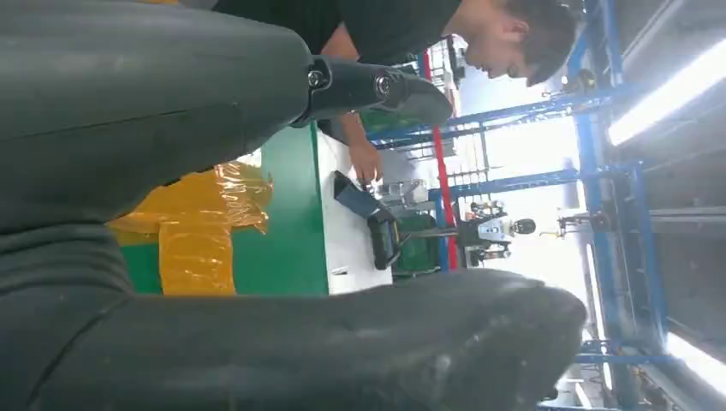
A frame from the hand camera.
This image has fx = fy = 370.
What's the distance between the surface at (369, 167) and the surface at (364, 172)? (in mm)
20 millimetres
